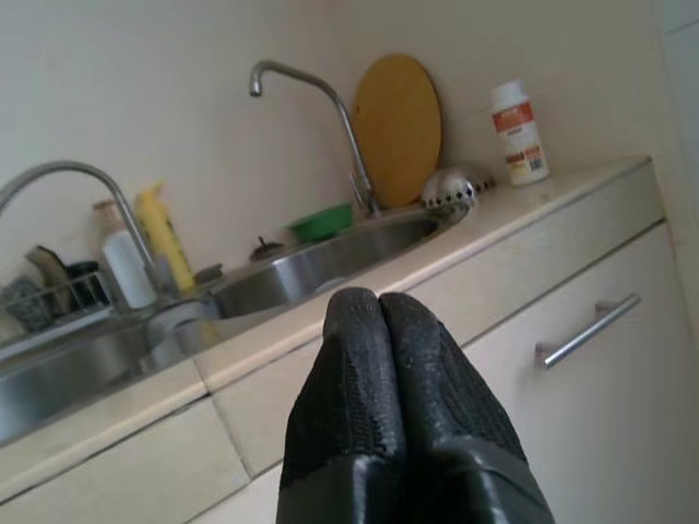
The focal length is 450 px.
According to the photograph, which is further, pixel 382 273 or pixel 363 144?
pixel 363 144

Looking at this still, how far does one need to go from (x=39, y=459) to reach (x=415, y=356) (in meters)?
0.297

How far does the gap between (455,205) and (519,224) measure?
0.247 metres

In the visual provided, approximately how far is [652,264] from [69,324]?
0.807m

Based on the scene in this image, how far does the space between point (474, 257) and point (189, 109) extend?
646mm

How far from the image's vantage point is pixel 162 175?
792 mm

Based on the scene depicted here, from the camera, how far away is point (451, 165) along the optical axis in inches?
31.37

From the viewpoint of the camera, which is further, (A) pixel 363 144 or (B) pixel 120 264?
(A) pixel 363 144

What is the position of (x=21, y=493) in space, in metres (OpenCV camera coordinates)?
(-0.187, 0.131, 0.248)

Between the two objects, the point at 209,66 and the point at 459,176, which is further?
the point at 209,66

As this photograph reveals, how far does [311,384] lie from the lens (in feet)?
0.225

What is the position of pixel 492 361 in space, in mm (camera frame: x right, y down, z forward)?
(129, 95, 413)

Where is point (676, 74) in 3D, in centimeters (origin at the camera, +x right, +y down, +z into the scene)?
(34.1, -19.6, 46.7)

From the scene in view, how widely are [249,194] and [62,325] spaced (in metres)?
0.382

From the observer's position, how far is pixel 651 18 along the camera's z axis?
468 mm

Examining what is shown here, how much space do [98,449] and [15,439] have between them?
89mm

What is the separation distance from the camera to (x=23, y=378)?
2.025 feet

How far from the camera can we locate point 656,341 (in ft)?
1.724

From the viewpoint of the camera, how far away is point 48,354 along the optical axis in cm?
63.7

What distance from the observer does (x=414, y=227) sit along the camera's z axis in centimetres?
72.9

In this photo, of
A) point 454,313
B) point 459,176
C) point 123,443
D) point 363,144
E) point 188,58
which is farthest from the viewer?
point 363,144

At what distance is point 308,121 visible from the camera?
91.1cm

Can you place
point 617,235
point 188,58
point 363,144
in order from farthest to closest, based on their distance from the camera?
point 363,144, point 188,58, point 617,235
